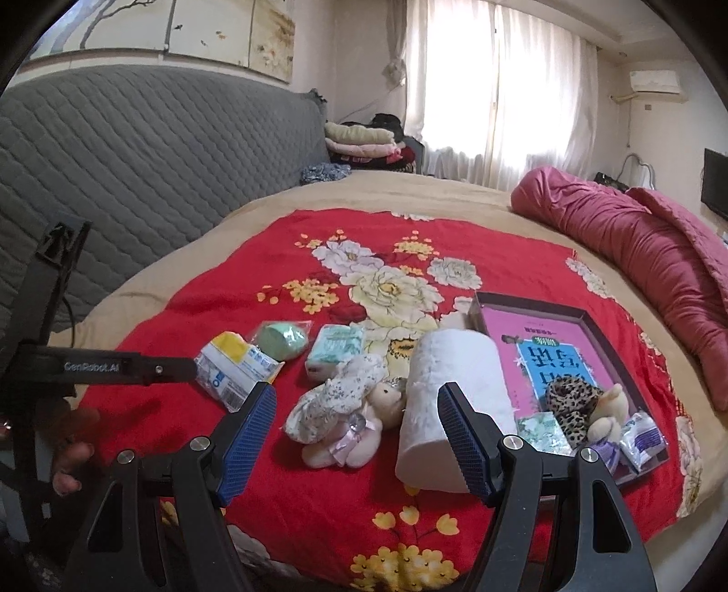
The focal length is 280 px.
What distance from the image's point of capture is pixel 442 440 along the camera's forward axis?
0.501 feet

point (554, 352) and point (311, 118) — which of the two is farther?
point (311, 118)

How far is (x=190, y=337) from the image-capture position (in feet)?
1.017

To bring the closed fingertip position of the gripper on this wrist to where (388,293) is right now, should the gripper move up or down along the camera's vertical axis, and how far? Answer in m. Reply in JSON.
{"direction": "up", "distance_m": 0.066}

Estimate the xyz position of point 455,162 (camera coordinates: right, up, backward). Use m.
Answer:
(0.962, 1.495, -2.412)

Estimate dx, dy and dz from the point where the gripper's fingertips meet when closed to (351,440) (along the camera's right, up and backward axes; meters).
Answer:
(-0.008, -0.066, -0.080)

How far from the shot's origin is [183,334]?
313 millimetres

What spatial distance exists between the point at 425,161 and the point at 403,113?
0.551m

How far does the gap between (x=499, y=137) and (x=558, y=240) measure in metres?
2.084

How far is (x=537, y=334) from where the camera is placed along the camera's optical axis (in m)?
0.347

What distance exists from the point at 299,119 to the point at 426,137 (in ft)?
5.159

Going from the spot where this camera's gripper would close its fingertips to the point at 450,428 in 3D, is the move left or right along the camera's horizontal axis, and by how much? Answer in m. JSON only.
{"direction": "right", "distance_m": 0.034}

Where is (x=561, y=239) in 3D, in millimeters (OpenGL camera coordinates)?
(736, 262, -806)

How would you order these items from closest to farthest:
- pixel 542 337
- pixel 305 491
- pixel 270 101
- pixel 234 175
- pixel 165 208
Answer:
pixel 305 491 → pixel 542 337 → pixel 165 208 → pixel 234 175 → pixel 270 101

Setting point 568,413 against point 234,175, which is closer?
point 568,413

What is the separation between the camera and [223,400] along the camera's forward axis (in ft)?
0.786

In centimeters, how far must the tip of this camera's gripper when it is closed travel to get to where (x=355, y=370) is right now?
8.2

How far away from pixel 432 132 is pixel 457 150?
1.019 feet

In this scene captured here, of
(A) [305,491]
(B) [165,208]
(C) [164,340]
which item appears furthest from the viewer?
(B) [165,208]

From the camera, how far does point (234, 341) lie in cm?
26.2

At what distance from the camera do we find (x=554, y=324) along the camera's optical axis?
369 mm

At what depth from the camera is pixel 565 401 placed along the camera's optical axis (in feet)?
0.717

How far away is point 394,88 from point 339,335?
2881mm

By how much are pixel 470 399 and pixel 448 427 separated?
0.089 metres

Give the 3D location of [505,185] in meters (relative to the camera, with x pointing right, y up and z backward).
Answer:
(1.505, 1.299, -2.401)

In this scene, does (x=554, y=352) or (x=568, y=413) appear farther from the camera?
(x=554, y=352)

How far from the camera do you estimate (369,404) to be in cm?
23.1
